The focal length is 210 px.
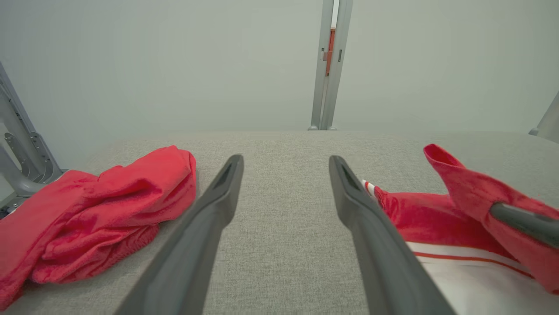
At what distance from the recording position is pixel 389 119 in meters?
0.79

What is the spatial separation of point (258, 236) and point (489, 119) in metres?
1.08

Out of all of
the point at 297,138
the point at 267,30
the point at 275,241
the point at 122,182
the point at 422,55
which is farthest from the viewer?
the point at 422,55

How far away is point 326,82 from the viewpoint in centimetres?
71.8

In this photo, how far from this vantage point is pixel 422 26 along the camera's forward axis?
25.08 inches

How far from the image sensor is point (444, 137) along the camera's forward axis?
1.497 feet

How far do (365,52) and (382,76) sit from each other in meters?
0.10

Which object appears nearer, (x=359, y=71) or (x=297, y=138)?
(x=297, y=138)

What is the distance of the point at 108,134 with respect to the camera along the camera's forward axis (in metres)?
0.75

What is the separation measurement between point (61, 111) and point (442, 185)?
106.3 cm

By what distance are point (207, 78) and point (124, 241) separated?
589 mm

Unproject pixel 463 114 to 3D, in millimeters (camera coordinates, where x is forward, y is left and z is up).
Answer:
(804, -715, 140)

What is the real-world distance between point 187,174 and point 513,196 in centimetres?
28.7

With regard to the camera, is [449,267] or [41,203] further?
[41,203]

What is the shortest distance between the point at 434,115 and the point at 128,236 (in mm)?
972

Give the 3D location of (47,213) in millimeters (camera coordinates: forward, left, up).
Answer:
(206, 237, -64)

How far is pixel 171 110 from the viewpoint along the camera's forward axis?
0.72 metres

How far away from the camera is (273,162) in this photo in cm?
34.0

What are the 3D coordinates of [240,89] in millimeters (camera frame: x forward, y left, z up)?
(708, 126, 204)

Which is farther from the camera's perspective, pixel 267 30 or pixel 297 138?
pixel 267 30

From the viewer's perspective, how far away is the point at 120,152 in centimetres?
37.9

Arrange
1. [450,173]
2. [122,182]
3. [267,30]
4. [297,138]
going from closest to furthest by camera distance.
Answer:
[450,173], [122,182], [297,138], [267,30]

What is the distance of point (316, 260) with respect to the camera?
20.5 cm
